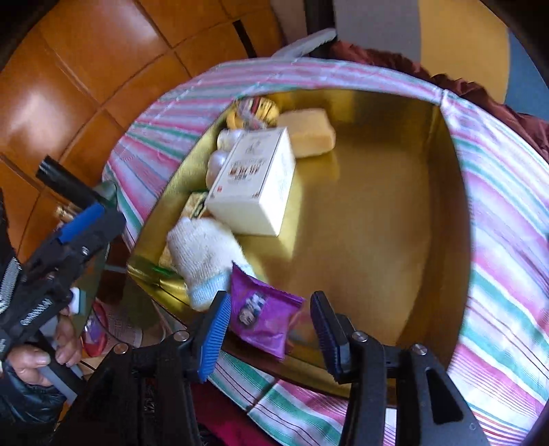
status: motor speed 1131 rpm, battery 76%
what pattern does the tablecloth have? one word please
striped
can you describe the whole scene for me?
a gold-coloured container sits on a colourful cloth, with a white box, a purple packet and a few other small items grouped on one side of it. black gripper fingers reach in near the purple packet. a person's hand can be seen at the left edge.
How far back from the lens is the yellow sponge-like block at (x=307, y=137)? Answer in metres.
approximately 0.188 meters
I want to know how far the purple snack packet at (x=264, y=317) is from the camera. Answer in metres.
approximately 0.122 meters
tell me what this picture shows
it's a close-up of a black gripper reaching into a gold tin that holds a white box, a purple packet and some other small things.
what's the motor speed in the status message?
1131 rpm
